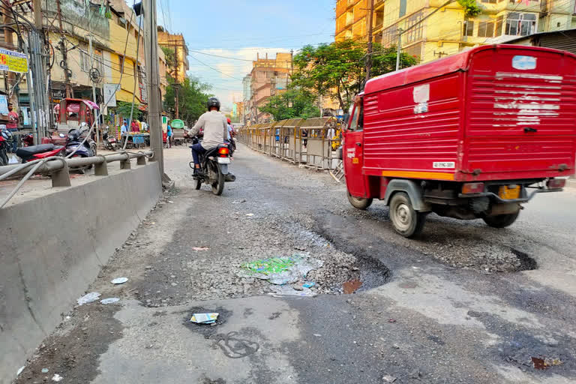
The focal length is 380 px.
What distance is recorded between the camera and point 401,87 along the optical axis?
4.82m

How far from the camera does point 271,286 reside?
11.3 feet

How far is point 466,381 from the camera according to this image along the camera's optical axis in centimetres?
204

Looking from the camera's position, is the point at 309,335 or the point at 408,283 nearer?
the point at 309,335

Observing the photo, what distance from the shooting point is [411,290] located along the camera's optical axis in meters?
3.30

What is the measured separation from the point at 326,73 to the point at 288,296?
2313cm

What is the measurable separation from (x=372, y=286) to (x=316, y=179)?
8.55 metres

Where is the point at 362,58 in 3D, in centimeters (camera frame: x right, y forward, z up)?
(455, 2309, 811)

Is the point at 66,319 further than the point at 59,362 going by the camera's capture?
Yes

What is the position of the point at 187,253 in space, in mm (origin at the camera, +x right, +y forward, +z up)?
(-1135, 4297, -702)

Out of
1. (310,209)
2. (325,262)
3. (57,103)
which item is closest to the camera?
(325,262)

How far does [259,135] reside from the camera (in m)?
27.5

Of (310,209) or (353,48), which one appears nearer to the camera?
(310,209)

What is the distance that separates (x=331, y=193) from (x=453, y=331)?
669 centimetres

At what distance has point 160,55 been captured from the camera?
158 ft

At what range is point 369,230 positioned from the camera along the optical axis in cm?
548

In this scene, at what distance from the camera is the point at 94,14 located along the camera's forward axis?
1107 inches

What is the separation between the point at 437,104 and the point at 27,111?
22.2 m

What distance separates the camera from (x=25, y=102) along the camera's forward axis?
23.7 m

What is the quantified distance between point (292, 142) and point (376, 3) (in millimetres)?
32394

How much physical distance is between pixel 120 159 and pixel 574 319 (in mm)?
5416

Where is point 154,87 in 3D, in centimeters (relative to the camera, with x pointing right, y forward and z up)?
(-283, 805, 222)

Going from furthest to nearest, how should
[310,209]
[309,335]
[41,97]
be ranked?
[41,97] > [310,209] > [309,335]
